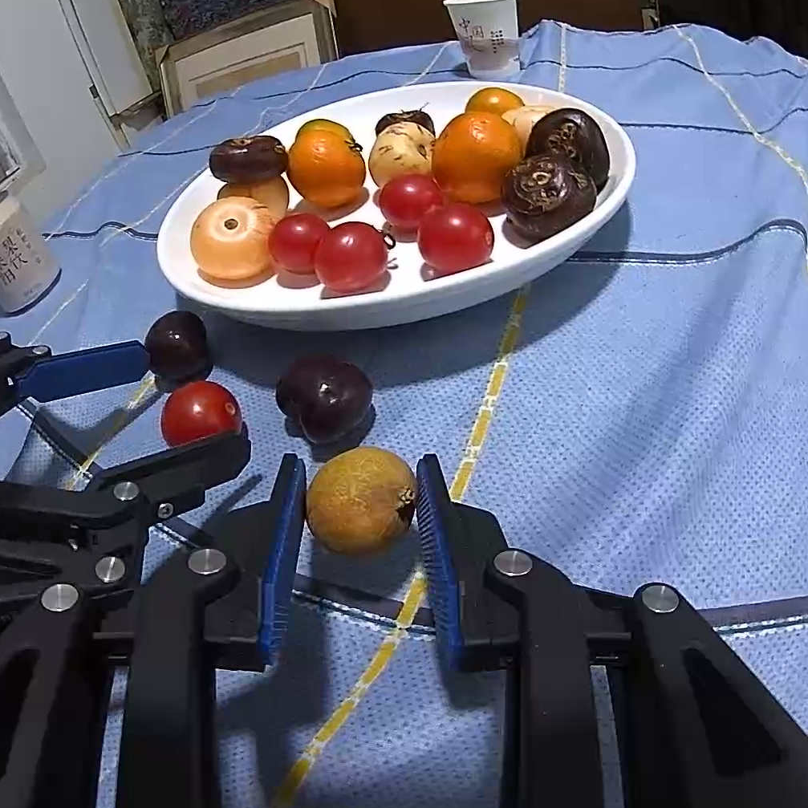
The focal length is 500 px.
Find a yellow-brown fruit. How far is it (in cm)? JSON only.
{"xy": [361, 498], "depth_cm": 11.2}
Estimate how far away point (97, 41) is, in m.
1.20
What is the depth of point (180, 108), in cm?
143.6
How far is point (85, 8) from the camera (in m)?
1.11
